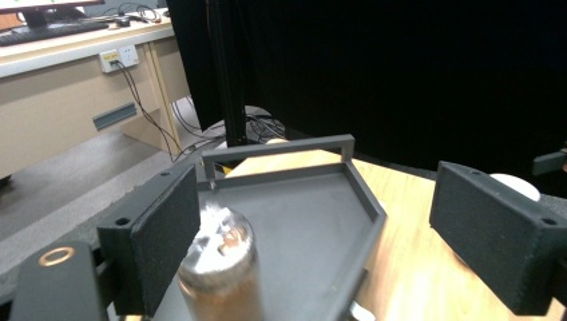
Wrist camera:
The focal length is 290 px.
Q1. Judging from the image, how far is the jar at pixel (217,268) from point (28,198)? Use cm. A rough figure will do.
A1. 208

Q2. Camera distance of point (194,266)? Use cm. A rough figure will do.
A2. 24

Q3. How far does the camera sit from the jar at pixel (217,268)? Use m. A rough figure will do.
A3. 0.23

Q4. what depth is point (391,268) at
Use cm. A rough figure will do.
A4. 48

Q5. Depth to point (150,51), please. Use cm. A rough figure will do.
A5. 162

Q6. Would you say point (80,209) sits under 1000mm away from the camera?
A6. no

